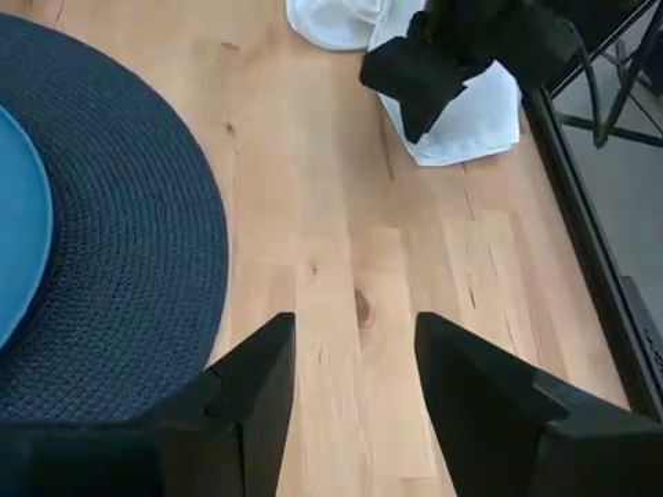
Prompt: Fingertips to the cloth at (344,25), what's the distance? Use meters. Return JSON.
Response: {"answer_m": 0.41}

